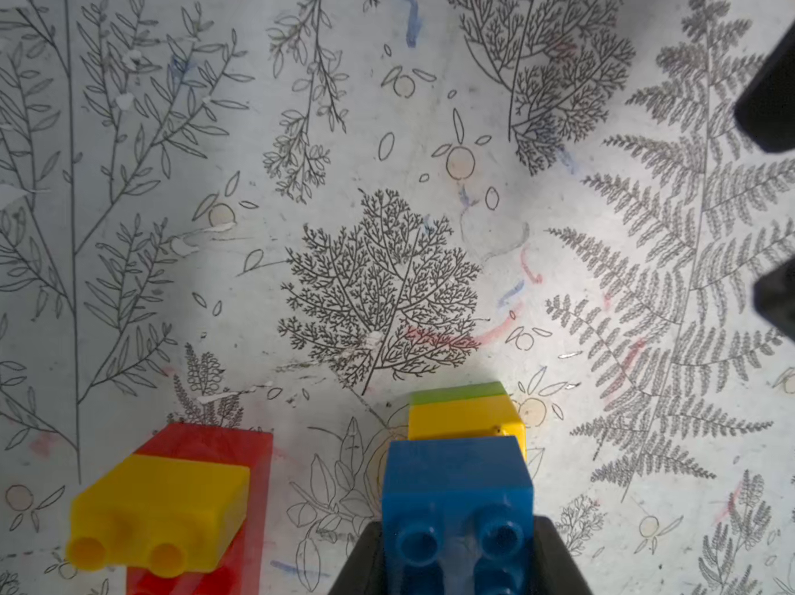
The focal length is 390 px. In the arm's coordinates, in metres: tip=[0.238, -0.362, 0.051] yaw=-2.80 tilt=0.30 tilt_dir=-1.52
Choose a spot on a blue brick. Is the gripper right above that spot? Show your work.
Blue brick: at (455, 494)
Spot straight below the gripper: (453, 536)
Gap right in the picture: about -0.002 m
Gap up in the picture: about 0.020 m
Picture right, in the arm's axes = (cos(yaw), sin(yaw)) = (cos(-2.80), sin(-2.80)) = (-0.942, -0.335)
Picture up, in the arm's axes = (-sin(yaw), cos(yaw)) = (0.335, -0.942)
Move = gap right * picture right + gap up * picture up = -0.002 * (-0.942, -0.335) + 0.020 * (0.335, -0.942) = (0.009, -0.018) m
Goal = tip + move = (0.238, -0.362) + (0.009, -0.018) = (0.247, -0.380) m
Length of the move = sqrt(0.009^2 + (-0.018)^2) = 0.02012 m
Lined up (within 0.02 m)? 0.02012 >= 0.02, so no
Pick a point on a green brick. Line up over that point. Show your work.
Green brick: at (486, 388)
Spot straight below the gripper: (453, 536)
Gap right in the picture: about 0.014 m
Gap up in the picture: about 0.021 m
Picture right, in the arm's axes = (cos(yaw), sin(yaw)) = (cos(-2.80), sin(-2.80)) = (-0.942, -0.335)
Picture up, in the arm's axes = (-sin(yaw), cos(yaw)) = (0.335, -0.942)
Move = gap right * picture right + gap up * picture up = 0.014 * (-0.942, -0.335) + 0.021 * (0.335, -0.942) = (-0.006, -0.024) m
Goal = tip + move = (0.238, -0.362) + (-0.006, -0.024) = (0.232, -0.386) m
Length of the move = sqrt((-0.006)^2 + (-0.024)^2) = 0.025 m
Lined up already (within 0.02 m)? 0.025 >= 0.02, so no
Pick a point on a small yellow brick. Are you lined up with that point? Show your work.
Small yellow brick: at (159, 516)
Spot straight below the gripper: (453, 536)
Gap right in the picture: about -0.068 m
Gap up in the picture: about 0.008 m
Picture right, in the arm's axes = (cos(yaw), sin(yaw)) = (cos(-2.80), sin(-2.80)) = (-0.942, -0.335)
Picture up, in the arm's axes = (-sin(yaw), cos(yaw)) = (0.335, -0.942)
Move = gap right * picture right + gap up * picture up = -0.068 * (-0.942, -0.335) + 0.008 * (0.335, -0.942) = (0.067, 0.015) m
Goal = tip + move = (0.238, -0.362) + (0.067, 0.015) = (0.305, -0.347) m
Length of the move = sqrt(0.067^2 + 0.015^2) = 0.069 m
Lined up (within 0.02 m)? 0.069 >= 0.02, so no
